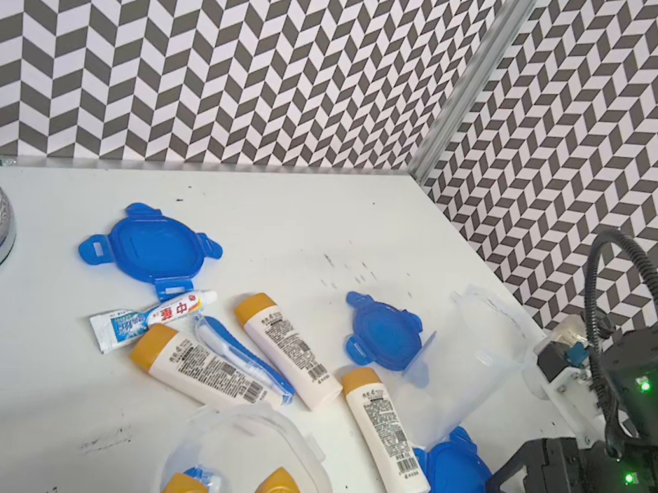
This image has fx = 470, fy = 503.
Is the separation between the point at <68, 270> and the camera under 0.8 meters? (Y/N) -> Y.
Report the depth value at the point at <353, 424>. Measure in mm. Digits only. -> 436
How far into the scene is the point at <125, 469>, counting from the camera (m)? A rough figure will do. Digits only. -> 0.33
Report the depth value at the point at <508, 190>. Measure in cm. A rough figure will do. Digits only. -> 79
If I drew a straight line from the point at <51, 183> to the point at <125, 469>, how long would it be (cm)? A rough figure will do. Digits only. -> 28
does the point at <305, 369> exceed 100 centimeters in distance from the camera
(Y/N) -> N.
